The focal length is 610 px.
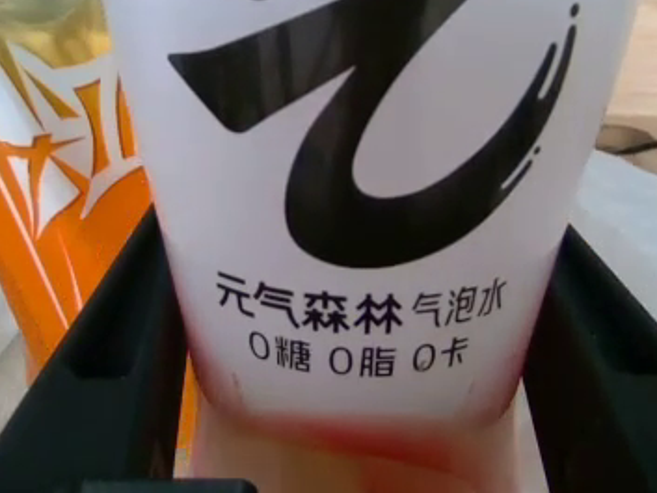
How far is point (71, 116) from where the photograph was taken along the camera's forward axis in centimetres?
11.9

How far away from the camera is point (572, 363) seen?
8.5 centimetres

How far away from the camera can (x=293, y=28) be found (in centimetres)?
5.5

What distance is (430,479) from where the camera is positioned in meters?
0.095

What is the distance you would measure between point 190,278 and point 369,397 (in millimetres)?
29

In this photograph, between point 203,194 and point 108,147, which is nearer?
point 203,194

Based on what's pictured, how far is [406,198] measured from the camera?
2.58 inches

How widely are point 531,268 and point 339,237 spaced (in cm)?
2.8

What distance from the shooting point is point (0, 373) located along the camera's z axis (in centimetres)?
20.4

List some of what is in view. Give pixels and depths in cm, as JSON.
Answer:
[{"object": "white-labelled bottle", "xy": [360, 162], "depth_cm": 6.3}, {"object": "orange bottle", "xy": [6, 162], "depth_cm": 12.4}]

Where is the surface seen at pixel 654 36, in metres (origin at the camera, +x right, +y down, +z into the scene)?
(0.196, -0.128, 0.366)

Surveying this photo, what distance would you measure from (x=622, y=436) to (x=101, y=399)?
62 millimetres

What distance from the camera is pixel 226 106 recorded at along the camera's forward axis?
0.201 ft

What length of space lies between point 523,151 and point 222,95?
0.033m

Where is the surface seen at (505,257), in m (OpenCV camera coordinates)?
(0.021, 0.001, 0.075)

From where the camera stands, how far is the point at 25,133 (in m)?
0.118

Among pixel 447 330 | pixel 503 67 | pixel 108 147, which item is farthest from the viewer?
pixel 108 147

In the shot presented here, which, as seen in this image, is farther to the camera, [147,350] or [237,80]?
[147,350]
